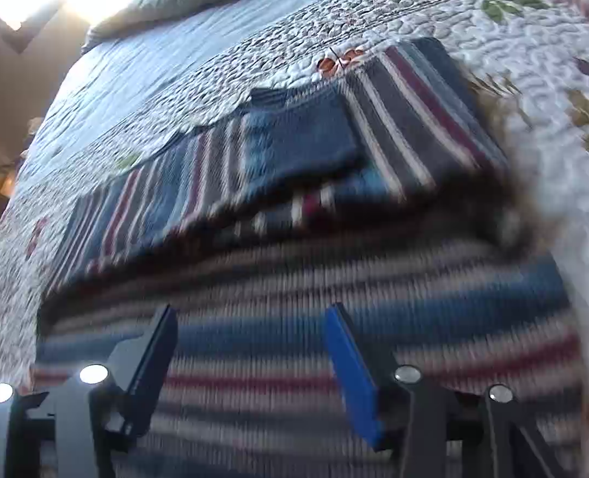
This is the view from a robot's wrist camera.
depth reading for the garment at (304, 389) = 17.8 cm
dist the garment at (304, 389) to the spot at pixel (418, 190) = 13.1 cm
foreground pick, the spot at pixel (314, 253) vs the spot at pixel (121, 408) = the spot at pixel (121, 408)
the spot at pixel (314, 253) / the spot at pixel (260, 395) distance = 9.6 cm
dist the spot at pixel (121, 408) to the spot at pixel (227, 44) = 59.9 cm
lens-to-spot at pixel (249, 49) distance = 45.6 cm
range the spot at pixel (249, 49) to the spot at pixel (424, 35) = 28.2 cm
